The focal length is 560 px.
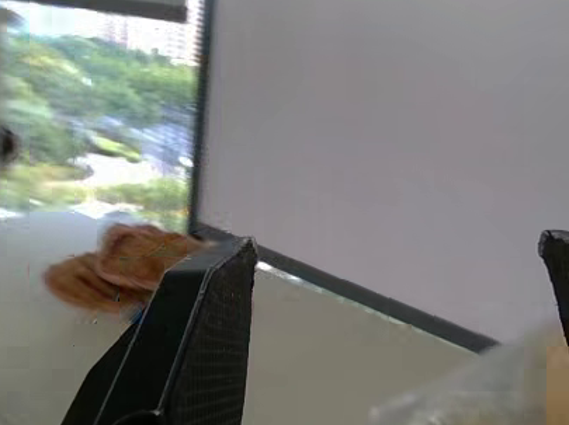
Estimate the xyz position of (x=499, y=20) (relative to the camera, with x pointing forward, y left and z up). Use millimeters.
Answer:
(605, -240, 215)

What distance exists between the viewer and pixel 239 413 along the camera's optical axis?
0.086 metres

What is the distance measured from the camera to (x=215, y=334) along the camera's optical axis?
77 mm

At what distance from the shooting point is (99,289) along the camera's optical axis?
57.8cm

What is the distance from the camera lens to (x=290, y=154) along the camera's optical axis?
80.7 cm

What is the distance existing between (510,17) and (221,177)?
48.3 centimetres

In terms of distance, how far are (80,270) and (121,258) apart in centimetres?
4.2

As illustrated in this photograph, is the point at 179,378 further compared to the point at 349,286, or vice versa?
the point at 349,286

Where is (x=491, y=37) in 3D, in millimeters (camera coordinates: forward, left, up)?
(612, -233, 199)

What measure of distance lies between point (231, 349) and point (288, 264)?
744 millimetres

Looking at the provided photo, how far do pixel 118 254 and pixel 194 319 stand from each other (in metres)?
0.558

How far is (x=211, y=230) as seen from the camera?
0.911m

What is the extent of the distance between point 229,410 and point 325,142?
27.63 inches

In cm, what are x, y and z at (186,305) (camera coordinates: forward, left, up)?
(7.4, 1.3, -1.2)

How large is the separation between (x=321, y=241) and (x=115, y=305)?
0.307 meters

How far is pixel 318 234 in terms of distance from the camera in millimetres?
785

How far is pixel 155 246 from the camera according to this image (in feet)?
2.049

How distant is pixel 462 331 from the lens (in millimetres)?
659

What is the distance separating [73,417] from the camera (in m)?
0.062
